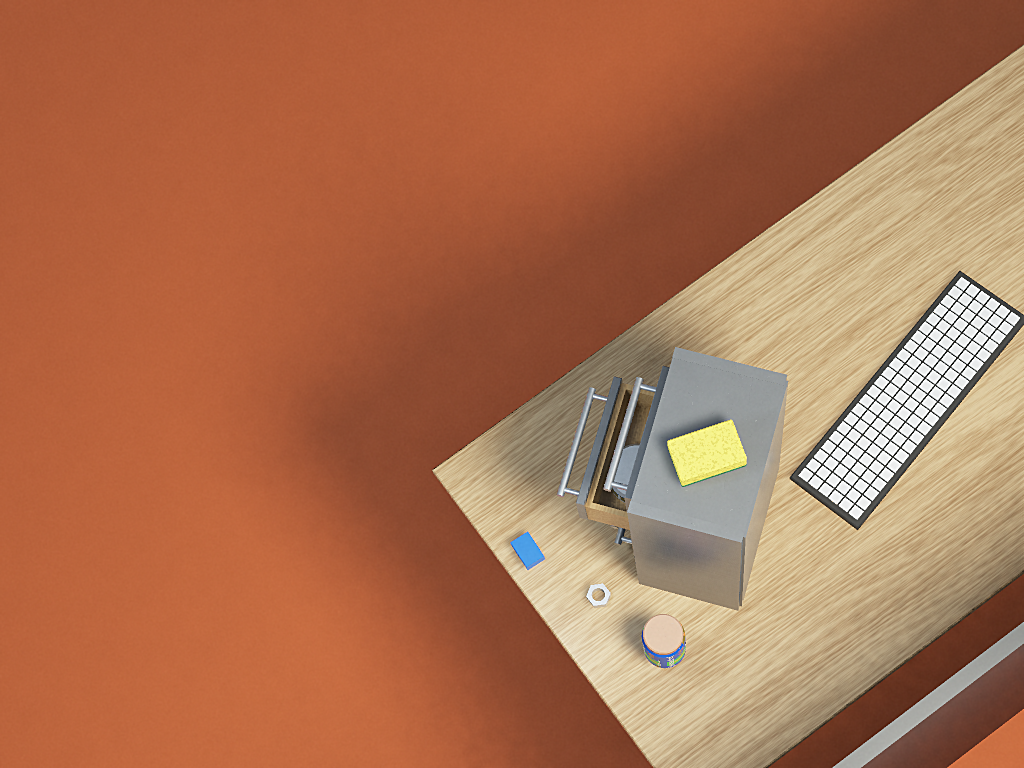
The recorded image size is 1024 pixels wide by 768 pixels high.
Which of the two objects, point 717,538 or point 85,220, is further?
point 85,220

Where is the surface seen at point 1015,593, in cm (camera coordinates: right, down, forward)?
(96.8, 40.3, 378.7)

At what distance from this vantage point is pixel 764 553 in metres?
2.998

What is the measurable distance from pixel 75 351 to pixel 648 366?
1.533 metres

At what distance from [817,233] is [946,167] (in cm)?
23.6

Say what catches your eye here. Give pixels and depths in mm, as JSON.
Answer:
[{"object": "sponge", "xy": [707, 453], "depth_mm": 2592}, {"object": "keyboard", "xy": [908, 400], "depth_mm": 3036}]

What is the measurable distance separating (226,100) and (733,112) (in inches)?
43.35

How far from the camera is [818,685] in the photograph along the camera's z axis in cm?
292.5

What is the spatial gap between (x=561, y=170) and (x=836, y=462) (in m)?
1.347

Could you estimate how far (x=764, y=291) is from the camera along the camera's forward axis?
3.135 metres

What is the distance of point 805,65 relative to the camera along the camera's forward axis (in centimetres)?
419.3

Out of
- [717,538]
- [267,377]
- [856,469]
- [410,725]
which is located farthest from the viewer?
[267,377]

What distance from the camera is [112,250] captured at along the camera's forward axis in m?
4.212

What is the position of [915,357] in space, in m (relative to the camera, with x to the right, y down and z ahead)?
(0.627, -0.041, 3.060)

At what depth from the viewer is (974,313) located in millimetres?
3074

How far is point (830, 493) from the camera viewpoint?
3.004 metres

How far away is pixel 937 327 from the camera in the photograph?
306.9 centimetres

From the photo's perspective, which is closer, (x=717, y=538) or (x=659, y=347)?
(x=717, y=538)
